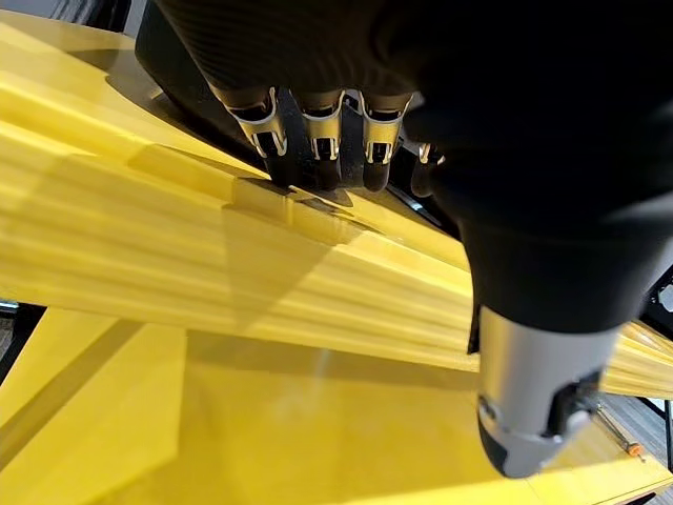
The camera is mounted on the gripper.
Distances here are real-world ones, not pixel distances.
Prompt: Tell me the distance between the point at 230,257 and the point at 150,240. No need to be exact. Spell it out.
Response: Two centimetres

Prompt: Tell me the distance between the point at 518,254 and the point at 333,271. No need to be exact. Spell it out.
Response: Seven centimetres

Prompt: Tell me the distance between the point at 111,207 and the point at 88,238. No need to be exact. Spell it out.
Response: One centimetre

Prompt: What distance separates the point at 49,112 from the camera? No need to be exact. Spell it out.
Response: Eight centimetres

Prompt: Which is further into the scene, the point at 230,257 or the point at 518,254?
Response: The point at 230,257

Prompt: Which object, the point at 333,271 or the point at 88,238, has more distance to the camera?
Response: The point at 333,271

